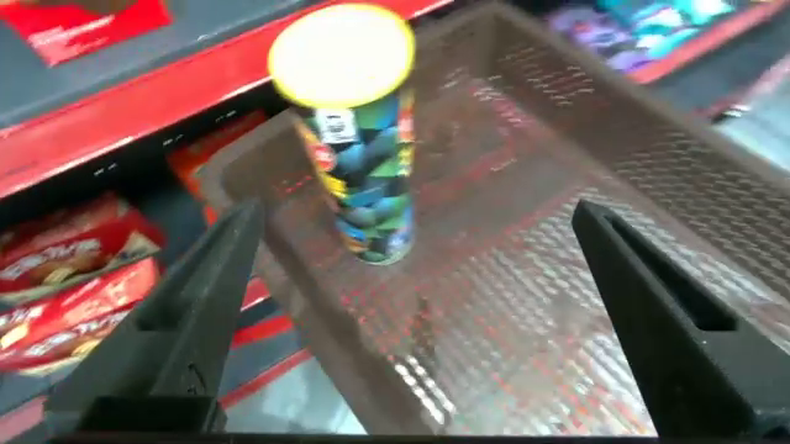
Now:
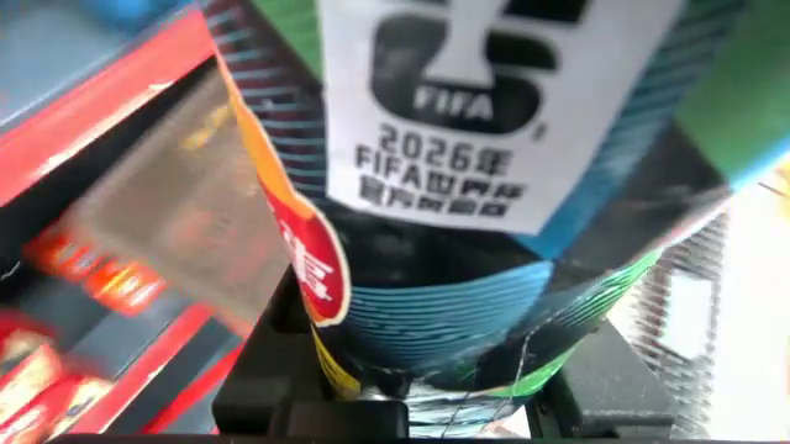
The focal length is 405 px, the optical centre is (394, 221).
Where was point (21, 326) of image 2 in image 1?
[138, 227]
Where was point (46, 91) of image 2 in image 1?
[217, 31]
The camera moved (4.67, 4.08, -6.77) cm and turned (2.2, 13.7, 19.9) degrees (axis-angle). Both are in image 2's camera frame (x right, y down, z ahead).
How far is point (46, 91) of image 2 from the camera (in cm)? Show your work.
Same point in image 1: (217, 31)
Lens distortion: small
Corrected for the turn = (217, 31) rotated by (-2.2, -13.7, -19.9) degrees = (27, 119)
Parallax in y = 119 − 91 = 28 px
Pixels from centre = 119 − 221 = -102 px
Depth = (focal length × move down − pixels from centre × move ahead) / parallax = (405 × 4.08 − (-102) × (-6.77)) / 28 = (1652.4 − 690.54) / 28 = 961.86 / 28 = 34.4 cm
